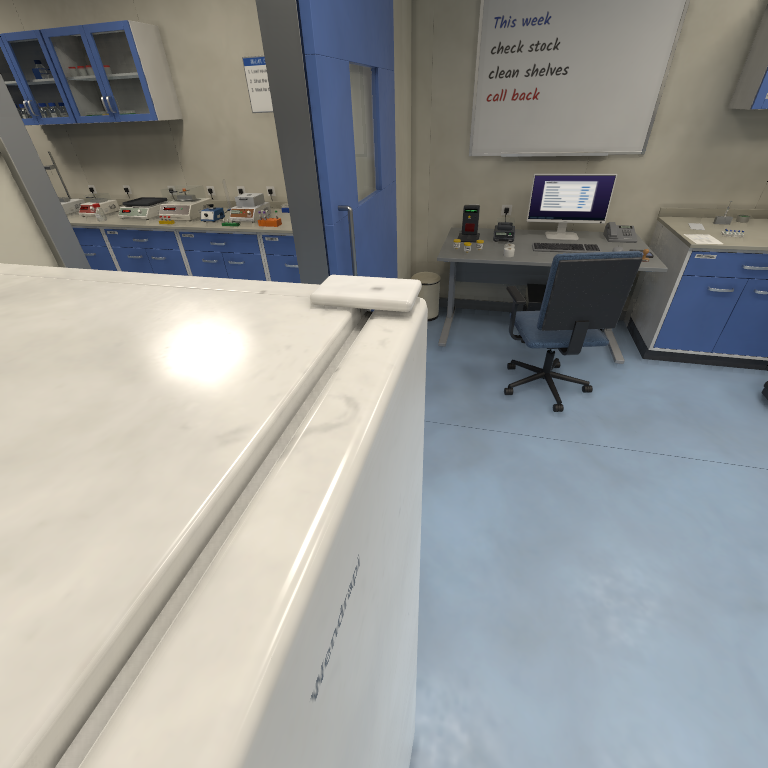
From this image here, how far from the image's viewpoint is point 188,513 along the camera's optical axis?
0.196m

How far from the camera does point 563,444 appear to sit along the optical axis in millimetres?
2251

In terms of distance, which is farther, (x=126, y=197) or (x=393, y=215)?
(x=126, y=197)

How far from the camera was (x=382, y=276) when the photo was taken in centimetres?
251.2

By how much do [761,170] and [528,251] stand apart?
1610 mm

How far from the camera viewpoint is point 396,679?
21.49 inches

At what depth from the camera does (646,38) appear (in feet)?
8.049

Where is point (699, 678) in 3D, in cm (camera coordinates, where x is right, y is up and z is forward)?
(105.5, -98.5, 133.7)

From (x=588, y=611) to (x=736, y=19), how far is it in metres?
3.345

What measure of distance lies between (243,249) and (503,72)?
2.256 m

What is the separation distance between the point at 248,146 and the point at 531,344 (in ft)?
9.604

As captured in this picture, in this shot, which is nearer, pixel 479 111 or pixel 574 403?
pixel 574 403

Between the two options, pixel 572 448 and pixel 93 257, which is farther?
pixel 93 257

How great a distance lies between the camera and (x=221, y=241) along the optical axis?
3.225 meters

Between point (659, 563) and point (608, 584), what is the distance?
0.262 metres

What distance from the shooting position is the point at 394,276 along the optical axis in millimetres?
2826

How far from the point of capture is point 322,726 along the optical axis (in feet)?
0.710

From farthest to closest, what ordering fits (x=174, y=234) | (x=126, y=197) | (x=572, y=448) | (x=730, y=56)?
1. (x=126, y=197)
2. (x=174, y=234)
3. (x=730, y=56)
4. (x=572, y=448)

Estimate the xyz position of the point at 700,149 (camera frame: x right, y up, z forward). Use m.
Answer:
(2.130, 1.579, 2.691)

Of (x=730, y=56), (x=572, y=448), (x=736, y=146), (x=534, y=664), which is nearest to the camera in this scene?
(x=534, y=664)

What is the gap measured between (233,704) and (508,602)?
1.692m

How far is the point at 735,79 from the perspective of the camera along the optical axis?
2464mm

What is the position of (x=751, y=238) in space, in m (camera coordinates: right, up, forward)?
(2.247, 0.890, 2.444)
